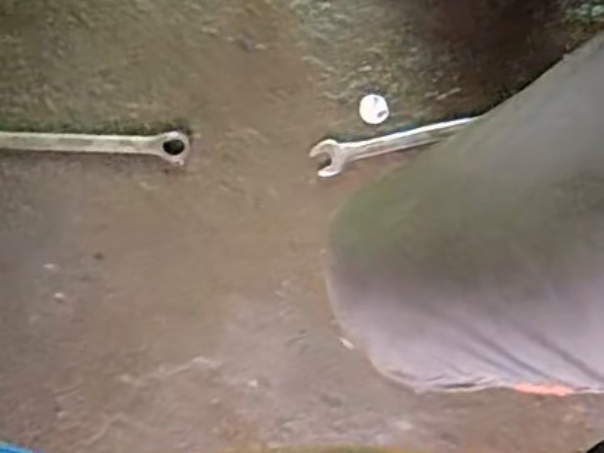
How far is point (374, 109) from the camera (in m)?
0.819
